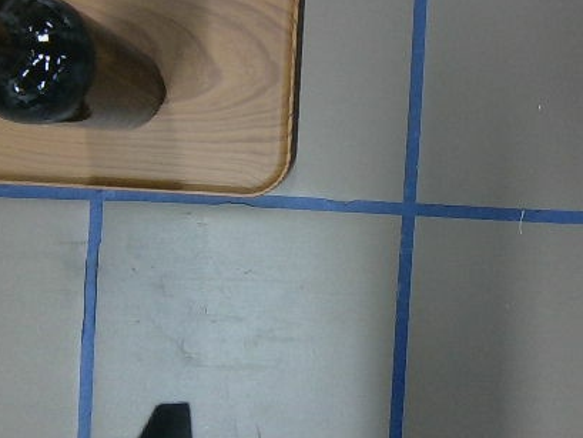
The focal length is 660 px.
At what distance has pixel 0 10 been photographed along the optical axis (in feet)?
1.10

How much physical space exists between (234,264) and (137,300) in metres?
0.08

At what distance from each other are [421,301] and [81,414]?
277 millimetres

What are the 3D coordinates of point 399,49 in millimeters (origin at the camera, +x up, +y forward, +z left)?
(130, 494, -83)

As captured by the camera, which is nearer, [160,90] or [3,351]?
[160,90]

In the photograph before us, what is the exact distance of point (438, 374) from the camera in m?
0.51

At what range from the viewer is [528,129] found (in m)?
0.49

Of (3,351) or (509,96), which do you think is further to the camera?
(3,351)

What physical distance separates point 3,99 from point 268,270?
236 mm

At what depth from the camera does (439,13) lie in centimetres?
49.0

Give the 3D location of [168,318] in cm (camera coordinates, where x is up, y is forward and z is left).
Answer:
(-7.7, 52.4, 9.4)

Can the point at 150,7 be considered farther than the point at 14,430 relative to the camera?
No

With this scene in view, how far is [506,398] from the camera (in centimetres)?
50.9

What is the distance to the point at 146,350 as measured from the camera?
1.731 feet

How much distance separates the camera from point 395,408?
516 millimetres

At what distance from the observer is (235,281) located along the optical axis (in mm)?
518

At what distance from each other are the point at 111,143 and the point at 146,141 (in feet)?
0.09

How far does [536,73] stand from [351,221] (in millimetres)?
182

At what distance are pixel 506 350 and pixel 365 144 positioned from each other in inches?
7.57

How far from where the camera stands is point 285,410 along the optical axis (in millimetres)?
523

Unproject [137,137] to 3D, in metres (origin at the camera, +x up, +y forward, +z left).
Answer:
(0.063, 0.514, 0.118)
